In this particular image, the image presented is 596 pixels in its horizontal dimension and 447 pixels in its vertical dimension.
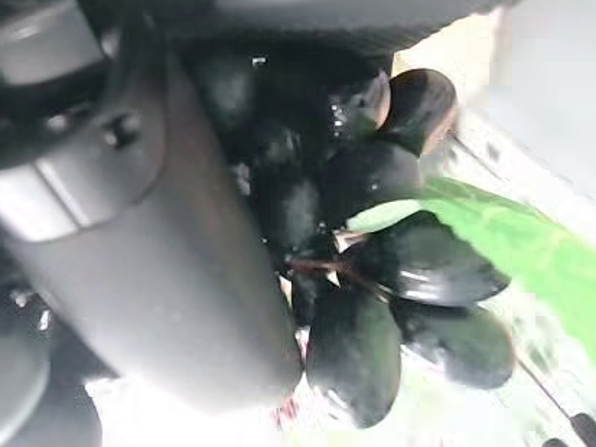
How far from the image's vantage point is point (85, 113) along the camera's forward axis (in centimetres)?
5.0

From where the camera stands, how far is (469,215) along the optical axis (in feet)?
0.348

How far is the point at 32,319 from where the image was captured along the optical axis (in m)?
0.070

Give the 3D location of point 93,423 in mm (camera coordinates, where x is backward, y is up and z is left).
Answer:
(-85, -40, 41)

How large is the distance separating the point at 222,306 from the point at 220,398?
2.4 cm

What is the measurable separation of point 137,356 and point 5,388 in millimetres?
21

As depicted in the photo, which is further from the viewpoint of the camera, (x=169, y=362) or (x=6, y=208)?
(x=169, y=362)

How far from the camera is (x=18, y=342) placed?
0.214 ft

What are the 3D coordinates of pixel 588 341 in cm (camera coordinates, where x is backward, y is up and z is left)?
(-11.3, -2.6, -6.5)

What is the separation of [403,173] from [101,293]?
0.230 feet

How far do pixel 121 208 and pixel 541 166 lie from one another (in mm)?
885

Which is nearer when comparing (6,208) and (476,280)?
(6,208)

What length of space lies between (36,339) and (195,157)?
41 mm

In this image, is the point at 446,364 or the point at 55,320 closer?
the point at 55,320

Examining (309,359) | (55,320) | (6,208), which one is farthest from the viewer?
(309,359)

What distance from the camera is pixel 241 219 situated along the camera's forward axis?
79mm

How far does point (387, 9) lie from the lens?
0.207 ft

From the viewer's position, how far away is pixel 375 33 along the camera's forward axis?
8.3 centimetres

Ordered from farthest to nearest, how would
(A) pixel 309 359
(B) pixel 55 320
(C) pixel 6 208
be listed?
(A) pixel 309 359
(B) pixel 55 320
(C) pixel 6 208

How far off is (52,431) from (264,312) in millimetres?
45

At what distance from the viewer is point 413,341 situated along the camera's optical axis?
11.4 centimetres

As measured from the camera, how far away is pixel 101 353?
0.251 ft

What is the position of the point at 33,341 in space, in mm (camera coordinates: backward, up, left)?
(-68, -20, 44)
